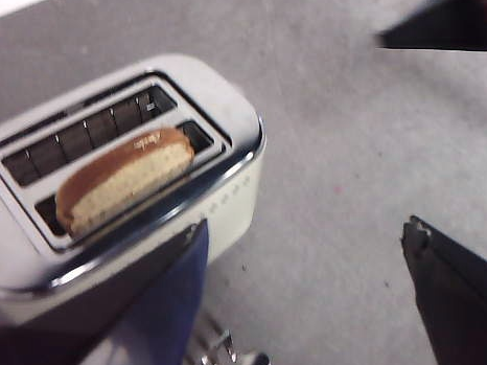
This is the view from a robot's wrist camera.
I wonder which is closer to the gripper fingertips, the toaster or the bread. the bread
